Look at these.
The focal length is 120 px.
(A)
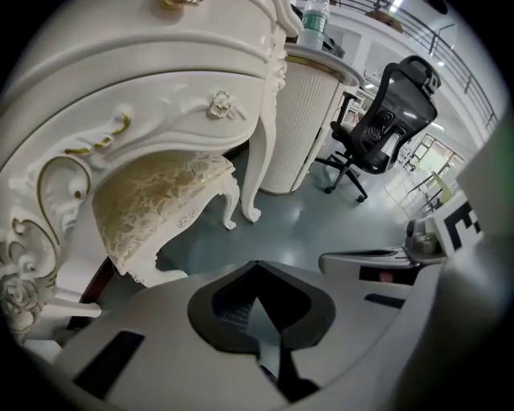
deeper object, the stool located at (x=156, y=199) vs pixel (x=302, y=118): Pixel (x=302, y=118)
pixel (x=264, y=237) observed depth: 0.638 meters
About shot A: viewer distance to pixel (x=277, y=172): 0.677 meters
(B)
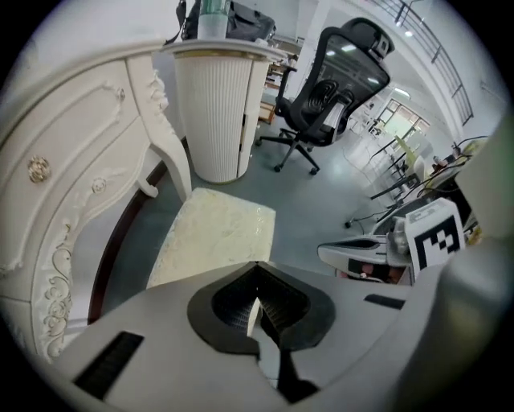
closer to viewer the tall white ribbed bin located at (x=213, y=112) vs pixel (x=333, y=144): The tall white ribbed bin located at (x=213, y=112)
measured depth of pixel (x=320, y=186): 1.054 meters
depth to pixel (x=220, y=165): 0.690 meters
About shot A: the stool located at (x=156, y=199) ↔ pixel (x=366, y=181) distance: 1.868 meters
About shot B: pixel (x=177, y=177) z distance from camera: 0.385 meters
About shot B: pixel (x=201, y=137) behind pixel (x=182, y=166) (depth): 0.157 meters
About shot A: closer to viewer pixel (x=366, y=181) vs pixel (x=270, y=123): Pixel (x=270, y=123)
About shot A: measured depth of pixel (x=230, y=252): 0.570 meters
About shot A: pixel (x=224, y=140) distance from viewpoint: 0.146 meters
